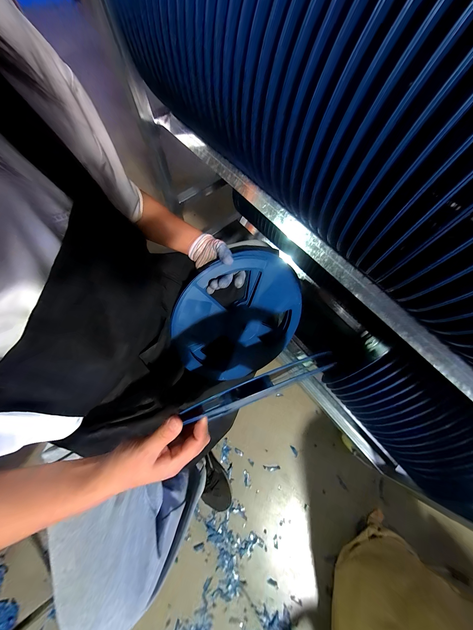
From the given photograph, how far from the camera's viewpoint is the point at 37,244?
186 millimetres

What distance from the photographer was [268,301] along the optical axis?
0.493 meters

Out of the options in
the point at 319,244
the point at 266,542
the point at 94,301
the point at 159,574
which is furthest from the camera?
the point at 266,542

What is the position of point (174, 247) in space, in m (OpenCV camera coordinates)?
(-0.135, -0.146, 0.455)

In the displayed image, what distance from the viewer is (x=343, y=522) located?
678 mm

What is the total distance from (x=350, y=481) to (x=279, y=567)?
0.335 metres

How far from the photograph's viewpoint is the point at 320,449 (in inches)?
29.37

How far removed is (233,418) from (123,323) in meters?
0.483

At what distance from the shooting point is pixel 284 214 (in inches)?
13.90

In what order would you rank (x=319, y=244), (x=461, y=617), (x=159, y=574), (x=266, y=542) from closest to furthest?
(x=319, y=244) < (x=159, y=574) < (x=461, y=617) < (x=266, y=542)

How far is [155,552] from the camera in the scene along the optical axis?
35.8 centimetres

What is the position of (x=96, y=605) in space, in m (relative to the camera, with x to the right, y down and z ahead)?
(-0.194, 0.404, 0.292)

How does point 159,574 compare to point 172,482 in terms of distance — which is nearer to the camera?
point 159,574

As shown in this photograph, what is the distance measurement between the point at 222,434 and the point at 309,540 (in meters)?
0.460

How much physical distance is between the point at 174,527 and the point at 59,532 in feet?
0.731

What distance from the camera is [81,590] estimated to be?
0.298 metres

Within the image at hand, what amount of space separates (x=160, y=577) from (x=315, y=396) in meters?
0.515

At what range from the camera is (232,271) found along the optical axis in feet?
1.417

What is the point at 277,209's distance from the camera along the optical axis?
0.358 meters

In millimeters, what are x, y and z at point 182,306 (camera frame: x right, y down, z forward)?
(-108, -18, 424)

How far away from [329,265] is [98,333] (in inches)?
13.03

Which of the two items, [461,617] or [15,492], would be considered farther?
[461,617]

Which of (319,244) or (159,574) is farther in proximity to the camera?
(159,574)
